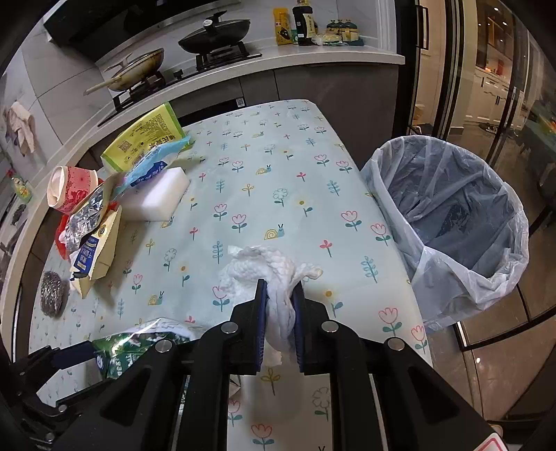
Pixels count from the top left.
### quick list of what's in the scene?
table with patterned cover, crumpled wrappers, white tissue, lined bin, stove, pans

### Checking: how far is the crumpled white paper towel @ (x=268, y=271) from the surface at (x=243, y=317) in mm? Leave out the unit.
38

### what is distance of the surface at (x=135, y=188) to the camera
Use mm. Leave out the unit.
248

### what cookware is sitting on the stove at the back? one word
pans

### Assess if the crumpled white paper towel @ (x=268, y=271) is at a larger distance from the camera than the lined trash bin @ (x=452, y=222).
No.

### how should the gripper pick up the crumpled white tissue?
Pinch it gently from above with both fingers, since it's soft and light.

